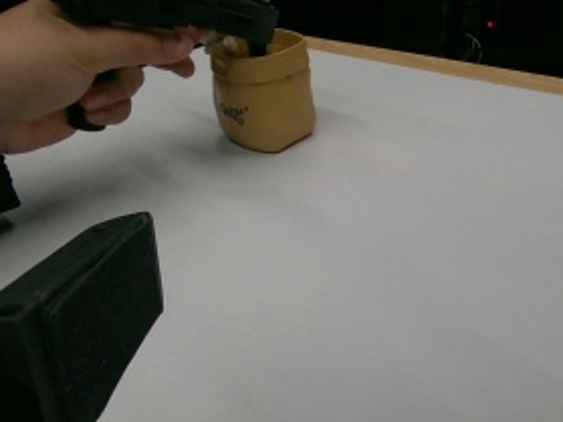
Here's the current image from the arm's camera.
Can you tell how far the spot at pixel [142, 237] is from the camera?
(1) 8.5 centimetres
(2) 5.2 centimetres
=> (1)
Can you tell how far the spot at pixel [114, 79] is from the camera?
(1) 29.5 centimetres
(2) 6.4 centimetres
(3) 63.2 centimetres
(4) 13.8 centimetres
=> (1)
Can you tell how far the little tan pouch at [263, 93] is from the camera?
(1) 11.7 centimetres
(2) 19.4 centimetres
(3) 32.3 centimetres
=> (3)
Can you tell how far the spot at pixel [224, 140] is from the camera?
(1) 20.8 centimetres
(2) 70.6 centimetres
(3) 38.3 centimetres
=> (3)
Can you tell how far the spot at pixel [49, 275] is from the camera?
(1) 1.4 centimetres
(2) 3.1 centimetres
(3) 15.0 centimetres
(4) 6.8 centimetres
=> (4)
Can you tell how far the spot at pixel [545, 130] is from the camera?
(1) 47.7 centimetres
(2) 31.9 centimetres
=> (2)
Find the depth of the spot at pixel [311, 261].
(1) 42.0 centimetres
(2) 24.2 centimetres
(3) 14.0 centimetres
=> (2)
